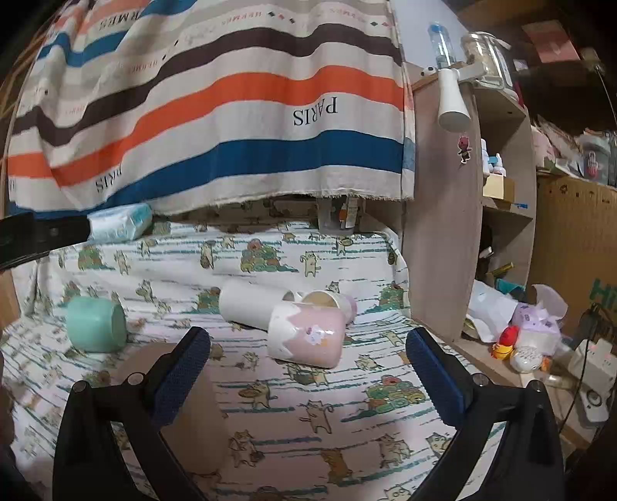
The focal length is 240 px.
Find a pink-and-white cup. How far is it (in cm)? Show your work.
Pixel: (305, 333)
Endpoints: (268, 326), (343, 340)
Size in pixels = sqrt((343 - 268)^2 + (340 - 326)^2) = 76 px
Physical size: about 9.2 cm
Depth = focal length * physical size / size in pixels = 240 * 9.2 / 76 = 29.1 cm
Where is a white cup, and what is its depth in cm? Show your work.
Pixel: (247, 303)
Endpoints: (250, 326), (259, 285)
Size in pixels = sqrt((259 - 250)^2 + (326 - 285)^2) = 42 px
Physical size: about 7.0 cm
Depth = focal length * physical size / size in pixels = 240 * 7.0 / 42 = 40.0 cm
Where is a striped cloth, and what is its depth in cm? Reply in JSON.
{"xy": [176, 106], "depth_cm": 34.9}
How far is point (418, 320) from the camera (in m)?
0.431
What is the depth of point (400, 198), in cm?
43.0
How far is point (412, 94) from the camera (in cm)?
36.8
